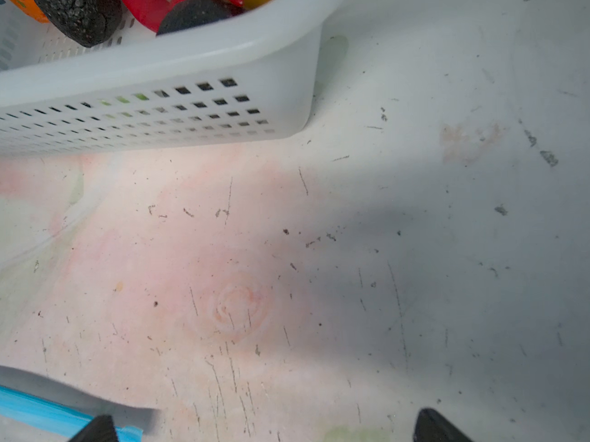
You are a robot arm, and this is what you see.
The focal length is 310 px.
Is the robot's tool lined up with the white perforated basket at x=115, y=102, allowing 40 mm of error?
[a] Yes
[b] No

b

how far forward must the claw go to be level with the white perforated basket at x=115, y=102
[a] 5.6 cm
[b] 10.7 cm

b

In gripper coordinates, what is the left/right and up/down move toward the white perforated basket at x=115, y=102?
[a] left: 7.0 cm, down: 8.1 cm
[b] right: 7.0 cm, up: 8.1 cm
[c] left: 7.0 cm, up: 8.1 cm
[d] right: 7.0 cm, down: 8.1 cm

c

